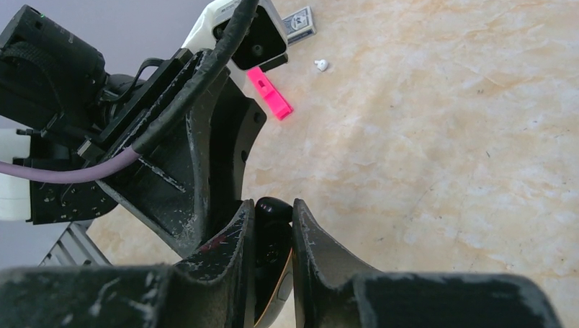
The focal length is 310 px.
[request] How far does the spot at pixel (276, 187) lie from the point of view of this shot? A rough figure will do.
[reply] 0.44 metres.
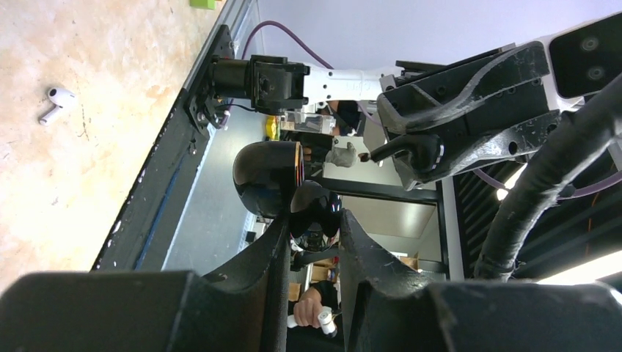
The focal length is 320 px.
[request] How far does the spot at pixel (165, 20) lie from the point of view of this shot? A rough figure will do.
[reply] 0.38 metres.
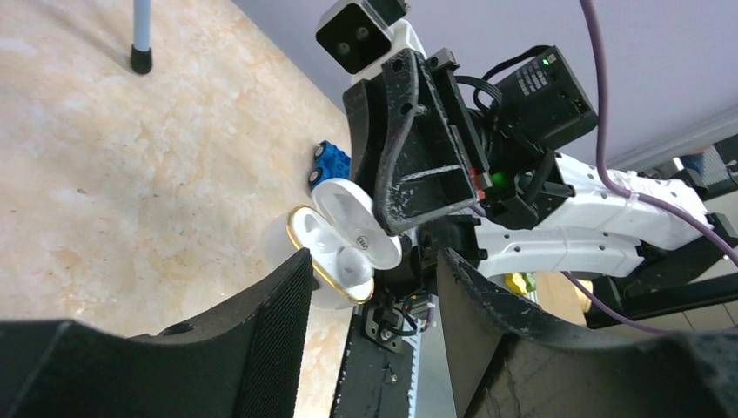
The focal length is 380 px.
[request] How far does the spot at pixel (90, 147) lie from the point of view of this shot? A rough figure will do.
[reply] 0.32 metres.
